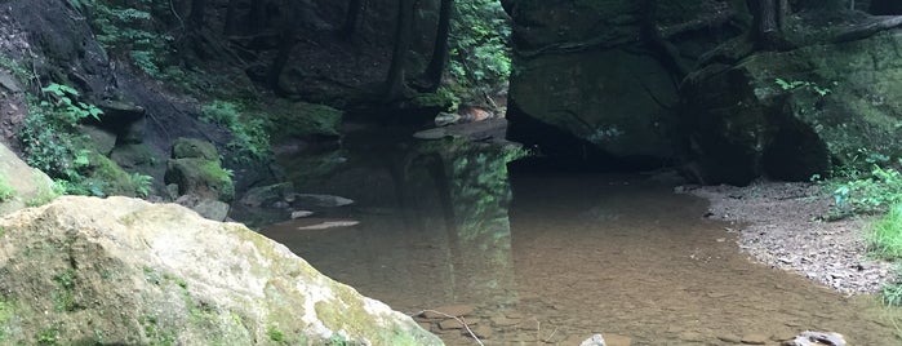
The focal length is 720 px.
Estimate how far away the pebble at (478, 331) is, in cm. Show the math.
Endpoints: (464, 330), (492, 337)
Actual size ≈ 23.6 cm
Apparent size = √((492 - 464)² + (337 - 330)²) = 29 px
Distance = focal length × actual size / apparent size = 720 × 23.6 / 29 = 585.9 cm
